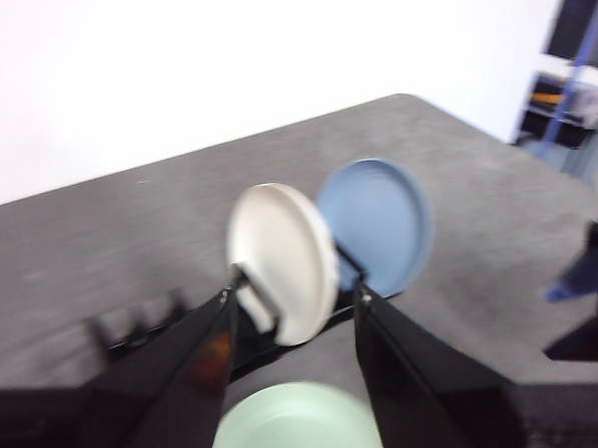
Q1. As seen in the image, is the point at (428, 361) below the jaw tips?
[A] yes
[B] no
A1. A

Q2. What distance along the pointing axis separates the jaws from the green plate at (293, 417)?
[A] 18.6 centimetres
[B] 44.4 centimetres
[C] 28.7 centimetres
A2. C

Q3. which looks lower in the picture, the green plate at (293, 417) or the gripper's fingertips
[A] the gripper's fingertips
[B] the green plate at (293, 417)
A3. B

